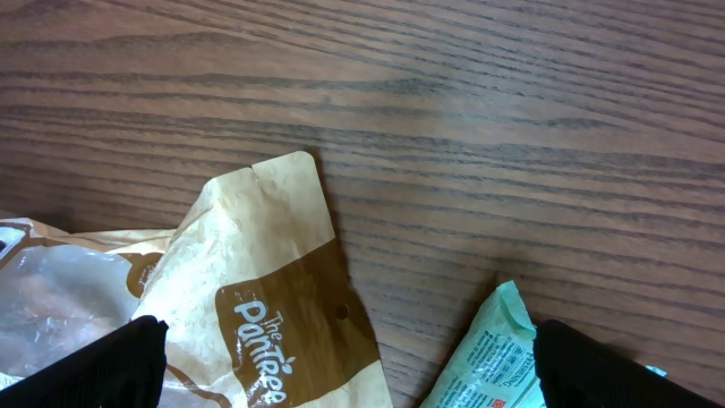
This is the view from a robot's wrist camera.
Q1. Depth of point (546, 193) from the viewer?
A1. The camera is 16.6 cm from point (546, 193).

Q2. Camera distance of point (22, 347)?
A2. Around 17.4 cm.

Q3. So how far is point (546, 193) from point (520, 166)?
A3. ~1.7 cm

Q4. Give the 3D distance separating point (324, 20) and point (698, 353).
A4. About 22.9 cm.

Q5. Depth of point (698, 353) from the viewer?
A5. 16.8 cm from the camera.

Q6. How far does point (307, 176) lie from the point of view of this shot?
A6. Point (307, 176) sits about 16.1 cm away.

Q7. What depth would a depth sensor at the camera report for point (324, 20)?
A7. I'd say 16.6 cm.

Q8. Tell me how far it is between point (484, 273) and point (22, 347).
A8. approx 22.4 cm

